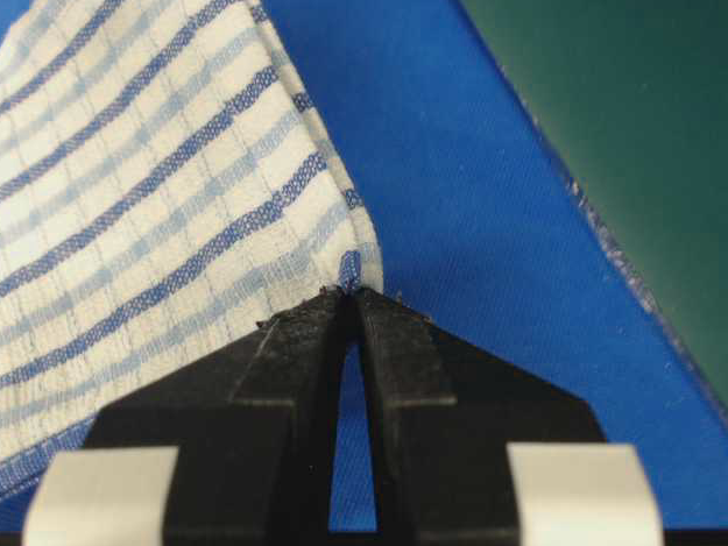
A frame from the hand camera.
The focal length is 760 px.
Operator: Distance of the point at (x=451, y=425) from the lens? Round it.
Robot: 8 centimeters, roughly.
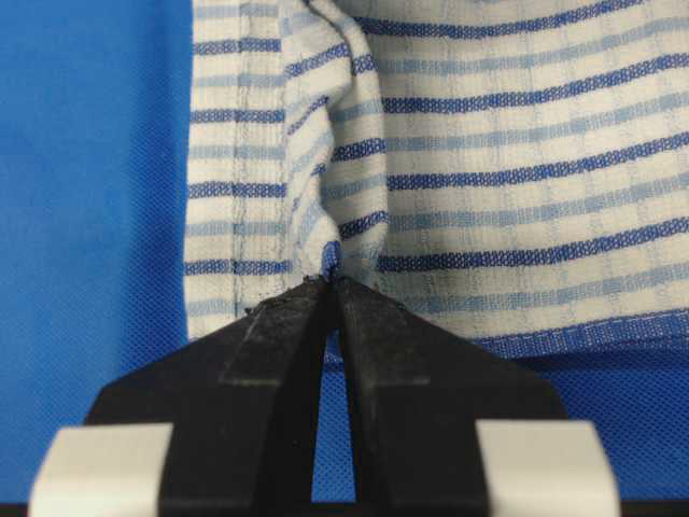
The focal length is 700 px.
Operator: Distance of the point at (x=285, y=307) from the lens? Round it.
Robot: 13 centimeters, roughly.
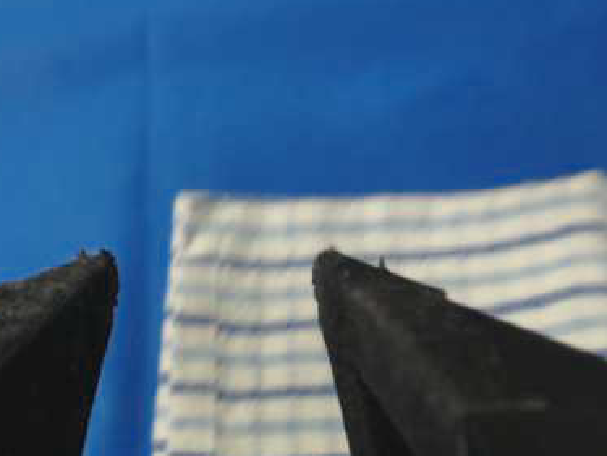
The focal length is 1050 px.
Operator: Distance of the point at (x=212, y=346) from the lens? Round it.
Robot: 40 centimeters, roughly.
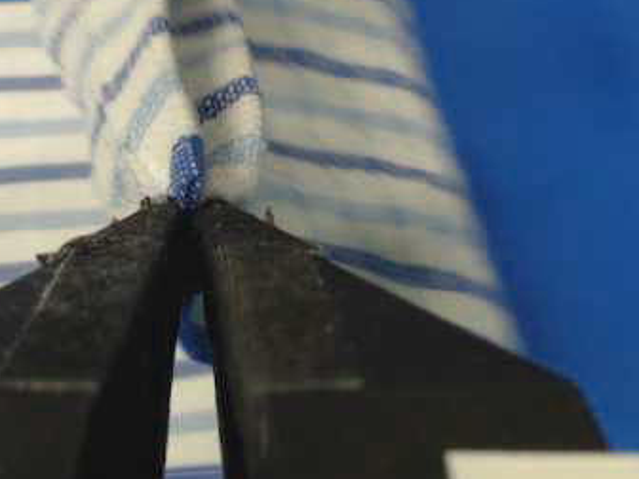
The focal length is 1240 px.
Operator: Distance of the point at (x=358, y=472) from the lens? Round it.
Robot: 8 centimeters, roughly.
